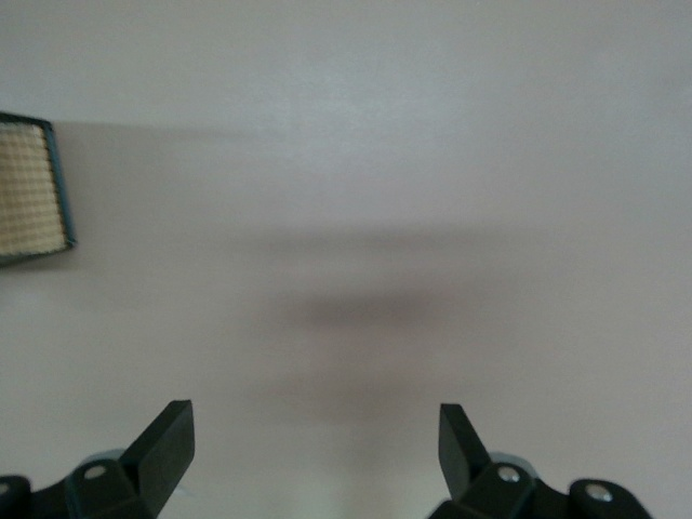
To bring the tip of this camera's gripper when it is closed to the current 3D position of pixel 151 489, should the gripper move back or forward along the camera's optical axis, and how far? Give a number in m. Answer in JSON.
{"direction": "back", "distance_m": 0.045}

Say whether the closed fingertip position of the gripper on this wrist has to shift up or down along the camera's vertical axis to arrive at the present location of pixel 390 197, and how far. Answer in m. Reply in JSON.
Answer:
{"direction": "up", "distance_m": 0.138}

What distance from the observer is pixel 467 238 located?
20.66 inches

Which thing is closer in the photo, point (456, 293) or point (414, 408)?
point (456, 293)

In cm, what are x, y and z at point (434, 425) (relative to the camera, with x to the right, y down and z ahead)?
(12.0, 23.1, 58.5)

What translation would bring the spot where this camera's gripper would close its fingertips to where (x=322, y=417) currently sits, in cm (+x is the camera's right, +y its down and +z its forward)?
(-2.6, 16.0, 42.2)

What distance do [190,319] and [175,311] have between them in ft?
0.07

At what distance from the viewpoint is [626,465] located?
23.36 inches

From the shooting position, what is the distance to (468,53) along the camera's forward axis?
477 millimetres

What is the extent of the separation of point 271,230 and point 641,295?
483 millimetres

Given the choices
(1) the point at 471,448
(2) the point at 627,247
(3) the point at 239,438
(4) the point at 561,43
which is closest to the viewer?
(1) the point at 471,448

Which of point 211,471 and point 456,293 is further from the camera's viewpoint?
point 211,471

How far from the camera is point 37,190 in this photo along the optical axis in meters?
0.49

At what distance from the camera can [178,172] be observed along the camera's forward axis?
0.51 metres

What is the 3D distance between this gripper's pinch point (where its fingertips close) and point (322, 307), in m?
0.39

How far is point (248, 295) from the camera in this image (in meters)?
0.55

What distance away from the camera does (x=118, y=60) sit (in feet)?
1.60

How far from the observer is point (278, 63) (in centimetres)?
48.4

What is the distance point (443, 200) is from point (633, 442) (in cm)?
44.2

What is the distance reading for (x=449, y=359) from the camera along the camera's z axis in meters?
0.56

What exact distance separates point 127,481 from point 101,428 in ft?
1.98

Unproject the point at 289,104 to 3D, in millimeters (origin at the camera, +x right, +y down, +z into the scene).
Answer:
(-70, -186, 494)

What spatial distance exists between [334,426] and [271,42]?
0.50m

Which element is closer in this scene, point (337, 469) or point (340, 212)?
point (340, 212)

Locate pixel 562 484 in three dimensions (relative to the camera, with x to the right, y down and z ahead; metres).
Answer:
(0.311, 0.326, 0.603)

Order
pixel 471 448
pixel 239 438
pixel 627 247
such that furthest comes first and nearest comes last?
pixel 239 438, pixel 627 247, pixel 471 448

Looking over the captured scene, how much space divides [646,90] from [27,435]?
0.94 m
